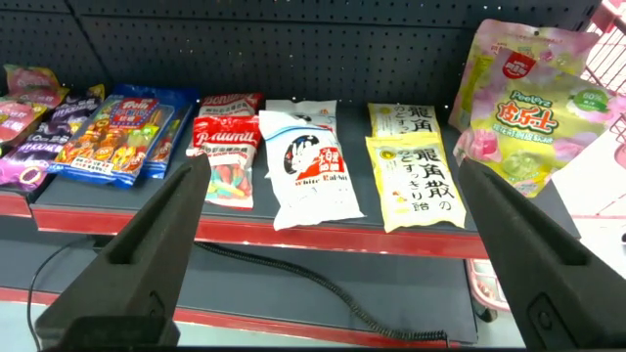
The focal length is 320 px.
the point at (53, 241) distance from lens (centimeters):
92.3
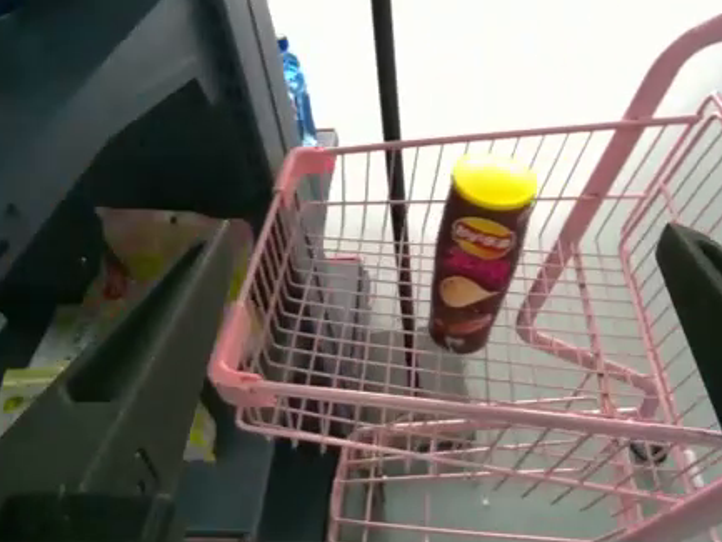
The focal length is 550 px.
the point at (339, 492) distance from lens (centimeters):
93.0
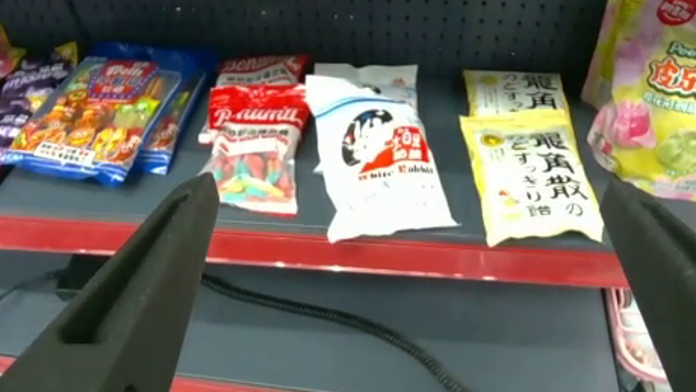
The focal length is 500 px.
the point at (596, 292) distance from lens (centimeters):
88.5
